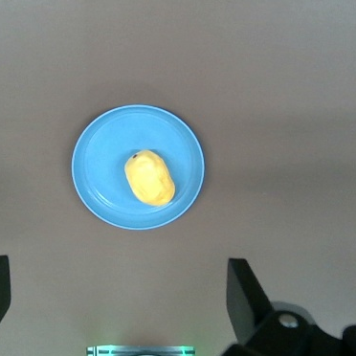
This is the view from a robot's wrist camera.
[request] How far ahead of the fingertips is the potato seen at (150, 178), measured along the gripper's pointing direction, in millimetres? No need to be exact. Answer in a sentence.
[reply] In the gripper's forward direction, the gap from the tips to the potato seen at (150, 178) measures 362 mm.
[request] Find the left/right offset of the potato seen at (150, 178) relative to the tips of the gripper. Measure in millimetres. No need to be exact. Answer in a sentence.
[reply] The TCP must translate sideways to align with the potato seen at (150, 178), by 21 mm to the right.
